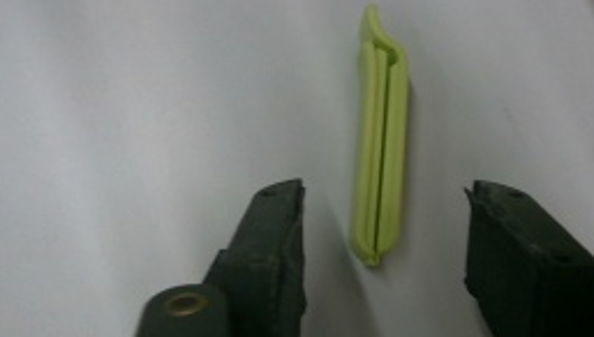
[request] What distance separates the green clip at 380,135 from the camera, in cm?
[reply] 12.4
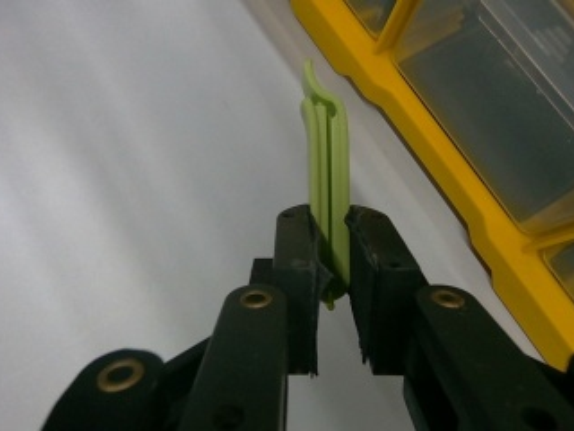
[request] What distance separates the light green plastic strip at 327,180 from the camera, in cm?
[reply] 8.6
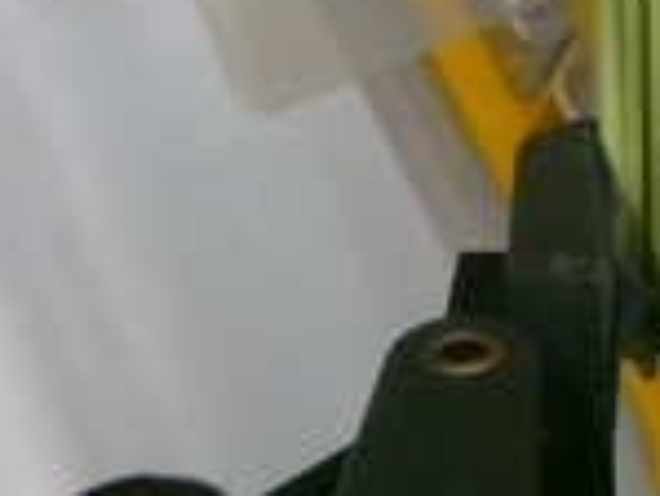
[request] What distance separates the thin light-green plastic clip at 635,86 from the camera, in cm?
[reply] 8.2
